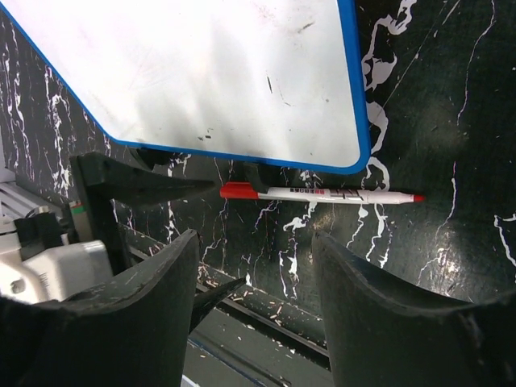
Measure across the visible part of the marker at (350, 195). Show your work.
Physical size ≈ 16.6 cm
Edge pixels: (220, 189), (424, 199)
Apparent size = √((424 − 220)² + (199 − 189)²) = 204 px
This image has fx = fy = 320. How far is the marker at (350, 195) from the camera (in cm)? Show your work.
Distance = focal length × physical size ÷ apparent size = 320 × 16.6 ÷ 204 = 26.0 cm
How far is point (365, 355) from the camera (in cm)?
7.8
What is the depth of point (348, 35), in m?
0.14
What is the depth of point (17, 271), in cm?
12.3
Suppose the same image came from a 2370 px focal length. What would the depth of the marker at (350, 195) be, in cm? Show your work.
Distance = focal length × physical size ÷ apparent size = 2370 × 16.6 ÷ 204 = 192.9 cm
